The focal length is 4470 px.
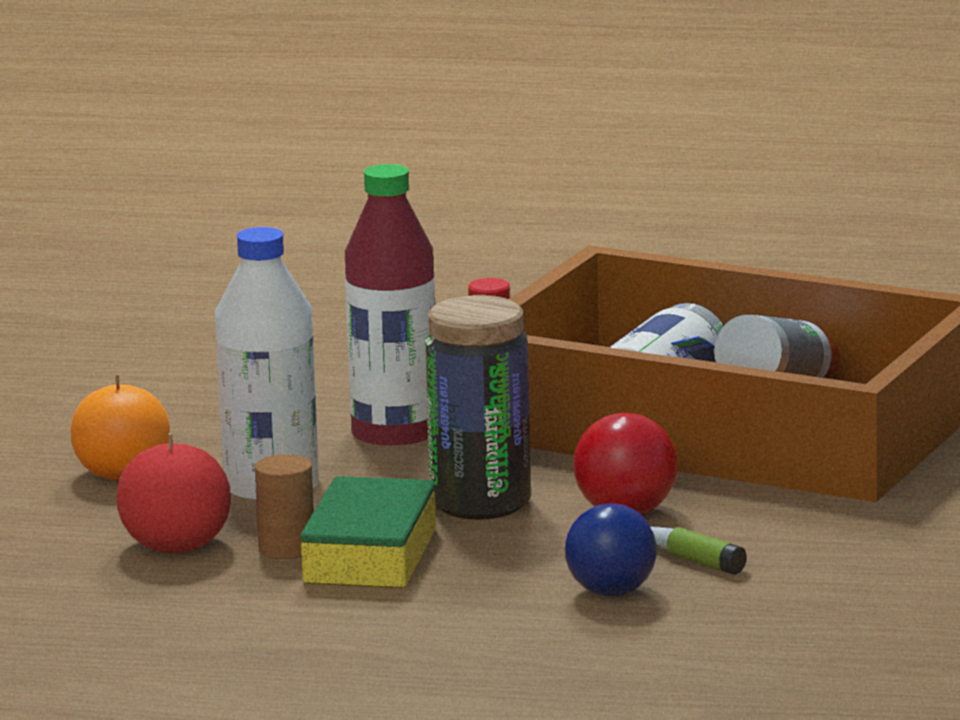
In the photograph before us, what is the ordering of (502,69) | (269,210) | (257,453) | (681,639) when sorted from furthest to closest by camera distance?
(502,69) → (269,210) → (257,453) → (681,639)

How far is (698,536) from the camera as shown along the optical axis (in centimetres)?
278.5

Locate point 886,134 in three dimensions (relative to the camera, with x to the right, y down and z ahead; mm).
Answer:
(331, -184, 3638)

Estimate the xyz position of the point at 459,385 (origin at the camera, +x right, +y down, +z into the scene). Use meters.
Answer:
(-0.013, 0.016, 2.834)

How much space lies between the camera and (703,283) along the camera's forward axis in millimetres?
3104

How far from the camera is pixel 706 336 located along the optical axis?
3.037 m

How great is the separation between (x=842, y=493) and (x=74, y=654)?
1.733 ft

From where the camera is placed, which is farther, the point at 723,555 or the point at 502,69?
the point at 502,69

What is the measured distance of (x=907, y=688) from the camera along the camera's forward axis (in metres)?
2.604

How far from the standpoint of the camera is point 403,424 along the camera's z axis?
9.825ft

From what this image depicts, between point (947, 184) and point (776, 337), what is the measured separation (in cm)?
60.8

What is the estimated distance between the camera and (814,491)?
289.8 cm

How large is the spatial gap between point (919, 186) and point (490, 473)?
0.764 metres

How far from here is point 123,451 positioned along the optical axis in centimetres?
292.0

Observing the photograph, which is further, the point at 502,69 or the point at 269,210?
the point at 502,69

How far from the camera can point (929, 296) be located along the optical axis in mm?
3029

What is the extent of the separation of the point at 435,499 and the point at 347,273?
0.619ft
